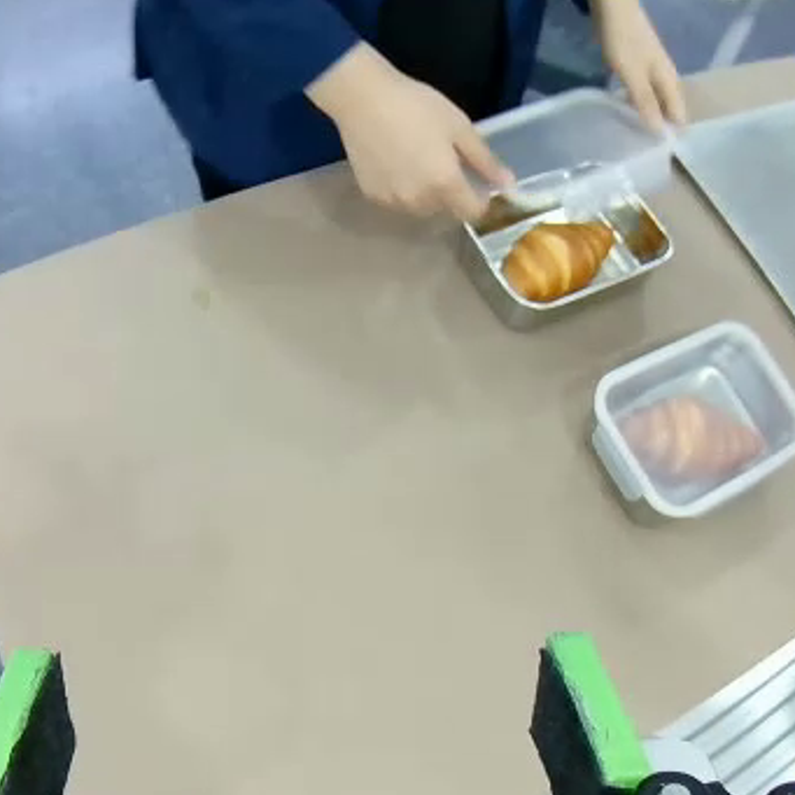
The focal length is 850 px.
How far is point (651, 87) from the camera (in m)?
0.720
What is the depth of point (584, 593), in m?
0.643
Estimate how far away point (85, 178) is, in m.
1.920
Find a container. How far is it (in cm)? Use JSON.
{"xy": [719, 369], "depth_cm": 71.4}
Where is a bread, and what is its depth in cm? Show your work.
Position in the image: (553, 259)
Edges: (531, 228), (585, 282)
Size in pixels = sqrt((585 - 531)^2 + (282 - 228)^2) = 76 px
Physical size: about 6.9 cm
Distance from the camera = focal length * physical size / size in pixels = 850 * 6.9 / 76 = 77.2 cm
